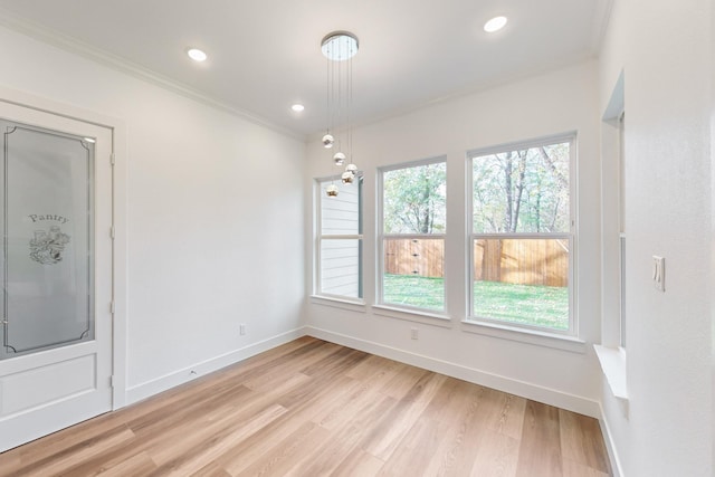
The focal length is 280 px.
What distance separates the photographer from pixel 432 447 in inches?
77.0

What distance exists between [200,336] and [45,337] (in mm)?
1136

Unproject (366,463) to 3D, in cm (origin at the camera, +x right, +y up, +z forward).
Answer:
(6, -143, 182)

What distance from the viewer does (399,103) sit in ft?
10.4

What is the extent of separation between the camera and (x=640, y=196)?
1261 millimetres

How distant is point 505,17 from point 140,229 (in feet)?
11.0

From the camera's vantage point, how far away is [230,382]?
2.82 m

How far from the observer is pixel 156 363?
2641mm

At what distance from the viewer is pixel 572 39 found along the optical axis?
2.15 m

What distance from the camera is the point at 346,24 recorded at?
2.02 metres

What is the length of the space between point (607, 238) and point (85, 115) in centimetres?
414

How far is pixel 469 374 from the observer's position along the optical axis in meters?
2.83

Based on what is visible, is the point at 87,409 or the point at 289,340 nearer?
the point at 87,409

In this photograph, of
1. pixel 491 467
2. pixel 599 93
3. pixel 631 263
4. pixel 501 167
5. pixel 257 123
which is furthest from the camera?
pixel 257 123

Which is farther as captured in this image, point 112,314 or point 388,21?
point 112,314

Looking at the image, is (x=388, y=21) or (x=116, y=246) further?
(x=116, y=246)

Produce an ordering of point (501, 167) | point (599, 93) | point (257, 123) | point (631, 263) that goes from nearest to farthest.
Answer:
1. point (631, 263)
2. point (599, 93)
3. point (501, 167)
4. point (257, 123)

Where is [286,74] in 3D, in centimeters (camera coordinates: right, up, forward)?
(-66, 152, 264)

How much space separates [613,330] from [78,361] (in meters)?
4.10

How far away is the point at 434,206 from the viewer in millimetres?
3219

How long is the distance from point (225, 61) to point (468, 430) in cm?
356

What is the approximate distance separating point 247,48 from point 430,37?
1.44 metres

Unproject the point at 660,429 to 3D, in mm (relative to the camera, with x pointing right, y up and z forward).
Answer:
(1085, -683, 1018)
